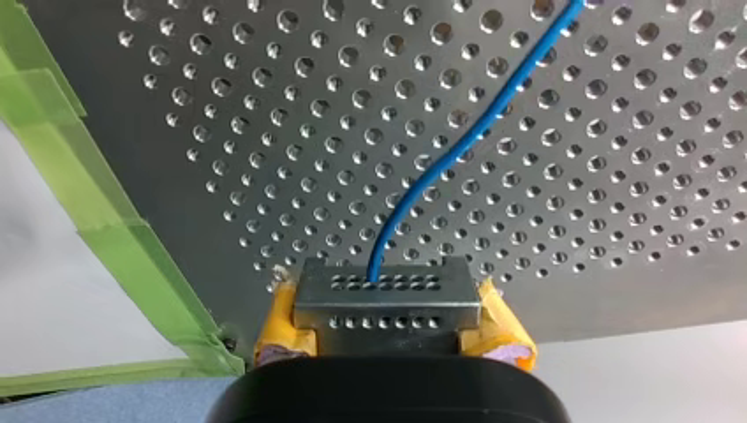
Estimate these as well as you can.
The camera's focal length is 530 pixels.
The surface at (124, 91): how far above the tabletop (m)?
0.000
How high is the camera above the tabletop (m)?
0.220
